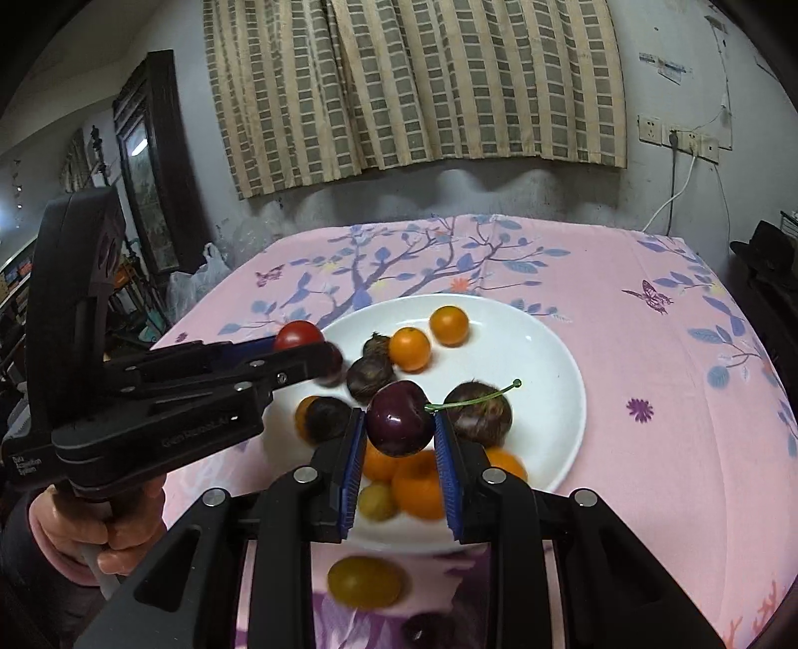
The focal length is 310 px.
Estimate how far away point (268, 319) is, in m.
0.409
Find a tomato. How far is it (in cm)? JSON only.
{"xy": [298, 332], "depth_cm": 17.9}
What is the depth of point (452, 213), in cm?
97.1
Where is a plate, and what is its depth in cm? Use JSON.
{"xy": [508, 345], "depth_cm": 27.7}
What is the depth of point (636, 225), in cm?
74.2
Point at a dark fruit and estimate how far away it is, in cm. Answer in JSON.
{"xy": [400, 427], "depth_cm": 11.3}
